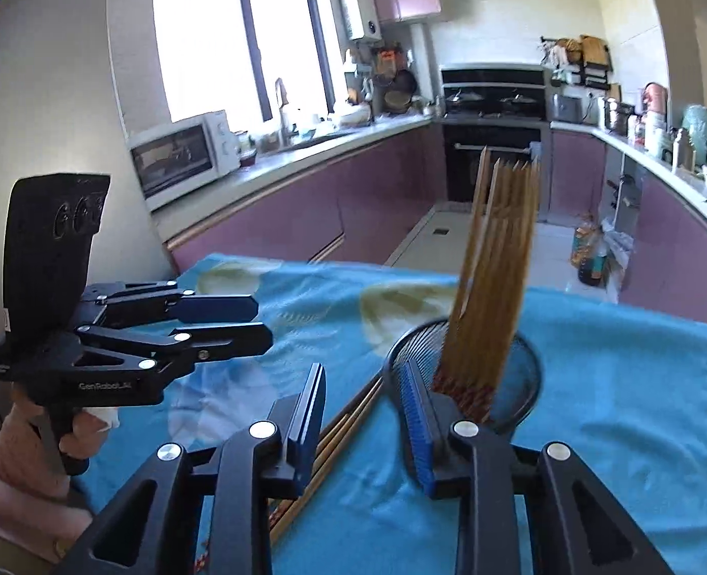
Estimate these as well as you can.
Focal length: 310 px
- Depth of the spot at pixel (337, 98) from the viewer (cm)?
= 211.5
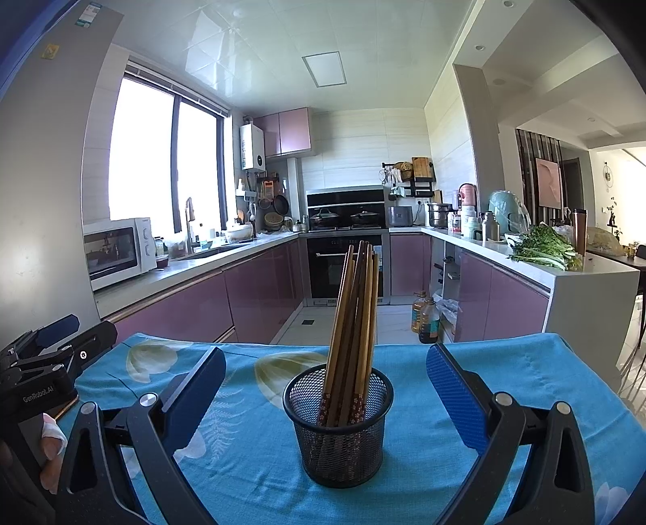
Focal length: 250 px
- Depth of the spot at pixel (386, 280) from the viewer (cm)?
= 232.3
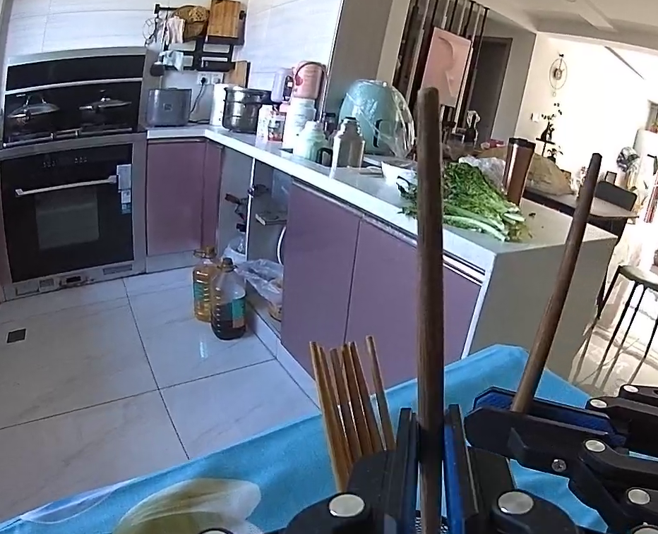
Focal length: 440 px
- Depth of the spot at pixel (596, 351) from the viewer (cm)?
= 202.6
